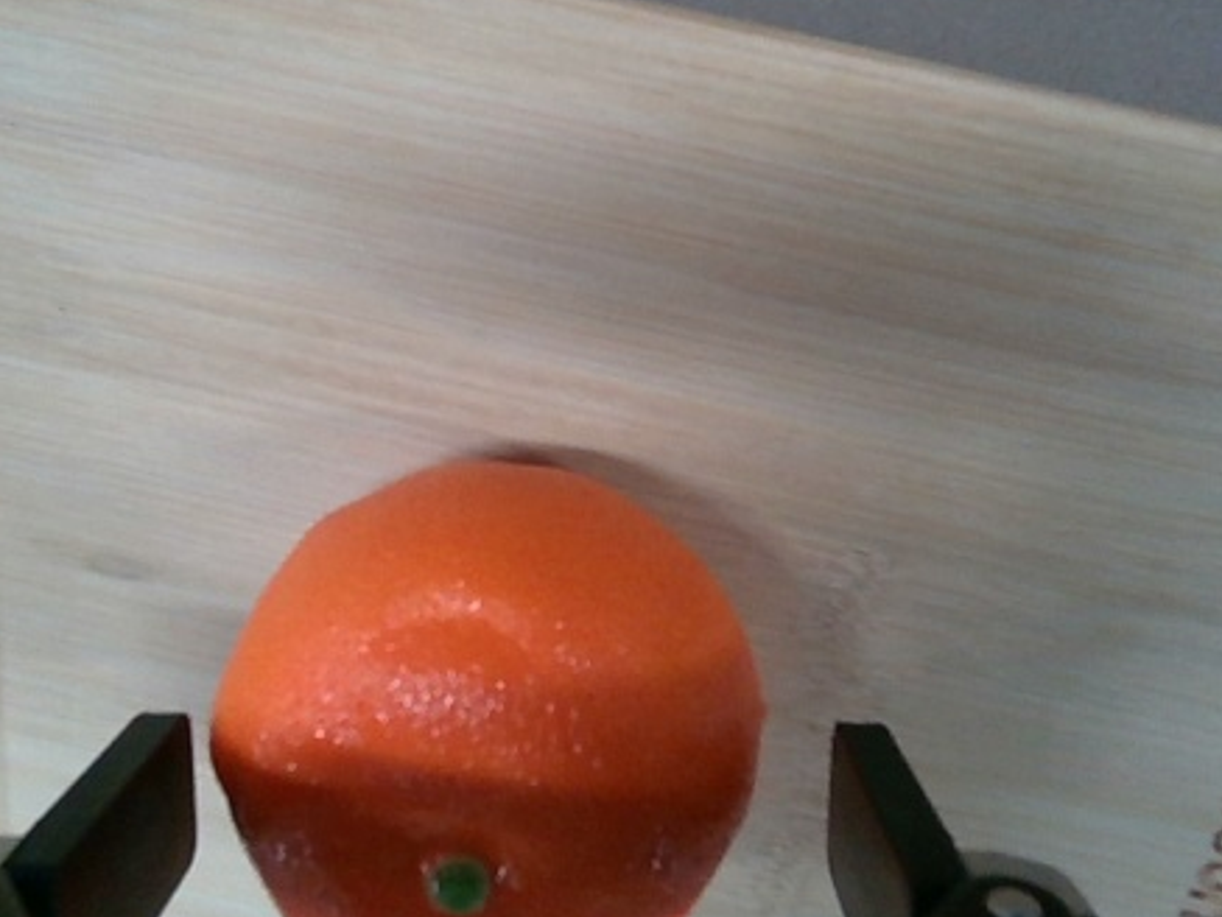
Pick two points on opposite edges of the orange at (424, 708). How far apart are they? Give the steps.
Real size ≈ 6.9 cm
Endpoints: (249, 621), (719, 856)
Apparent size = √((719 − 249)² + (856 − 621)²) = 525 px
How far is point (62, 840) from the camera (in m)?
0.117
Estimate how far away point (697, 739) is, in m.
0.136
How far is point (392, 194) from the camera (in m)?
0.163
